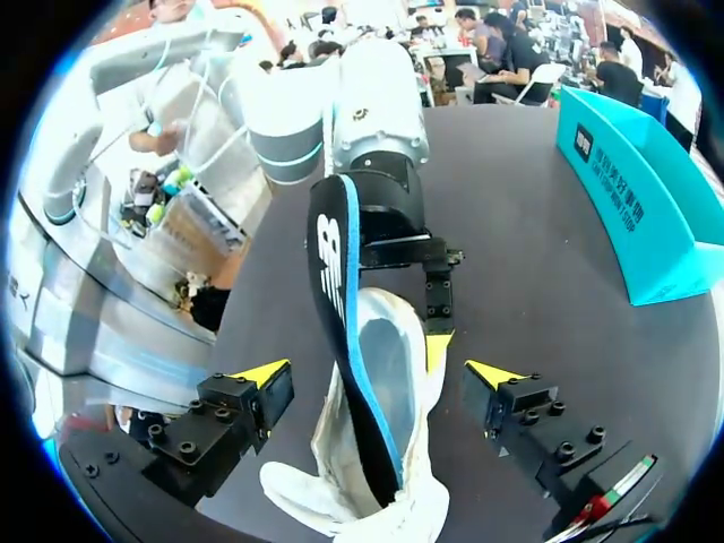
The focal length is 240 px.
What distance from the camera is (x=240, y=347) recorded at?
1.062 ft

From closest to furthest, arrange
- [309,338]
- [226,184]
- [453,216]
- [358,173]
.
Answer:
[358,173]
[309,338]
[453,216]
[226,184]

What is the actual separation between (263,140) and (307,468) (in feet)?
1.27

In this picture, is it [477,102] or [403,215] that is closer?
[403,215]

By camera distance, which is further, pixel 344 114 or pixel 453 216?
pixel 453 216

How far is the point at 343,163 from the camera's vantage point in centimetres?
20.9

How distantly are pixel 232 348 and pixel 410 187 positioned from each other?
1.174 ft

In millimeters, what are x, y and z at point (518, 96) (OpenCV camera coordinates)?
(932, -1204, 1020)

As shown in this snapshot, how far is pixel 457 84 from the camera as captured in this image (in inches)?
65.22

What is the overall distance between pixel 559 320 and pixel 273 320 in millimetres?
380

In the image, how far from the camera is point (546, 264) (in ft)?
0.80

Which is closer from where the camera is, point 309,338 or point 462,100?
point 309,338

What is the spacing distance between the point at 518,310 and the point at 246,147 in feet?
3.04

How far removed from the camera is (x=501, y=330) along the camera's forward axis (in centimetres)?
22.9

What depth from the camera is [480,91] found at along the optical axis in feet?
4.17

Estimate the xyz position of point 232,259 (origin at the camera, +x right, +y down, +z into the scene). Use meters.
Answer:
(-1.238, -0.160, 1.757)

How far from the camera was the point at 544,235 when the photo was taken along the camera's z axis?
0.858ft

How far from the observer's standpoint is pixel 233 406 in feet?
0.20

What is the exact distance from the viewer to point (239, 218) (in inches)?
30.39

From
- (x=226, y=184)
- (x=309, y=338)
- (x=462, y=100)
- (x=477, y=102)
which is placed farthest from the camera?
(x=462, y=100)

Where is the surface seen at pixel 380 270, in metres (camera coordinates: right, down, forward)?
(0.004, -0.010, 0.314)

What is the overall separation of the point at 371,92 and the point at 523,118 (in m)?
0.49

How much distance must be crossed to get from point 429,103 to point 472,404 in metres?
1.38
